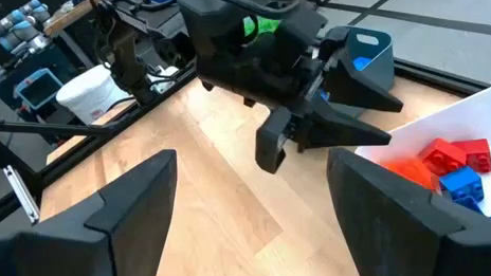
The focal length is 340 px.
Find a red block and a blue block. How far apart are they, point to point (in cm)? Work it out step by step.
Red block: pixel (443, 158), depth ≈ 35.7 cm
Blue block: pixel (462, 183), depth ≈ 33.5 cm
Offset in the image plane ≈ 2.2 cm
Depth offset = 35.7 − 33.5 = 2.2 cm
Total distance = √(offset in the image plane² + depth offset²) = √(2.2² + 2.2²) = 3.1 cm
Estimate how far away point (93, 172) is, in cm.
79.7
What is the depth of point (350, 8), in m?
2.709
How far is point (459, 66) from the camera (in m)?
1.726
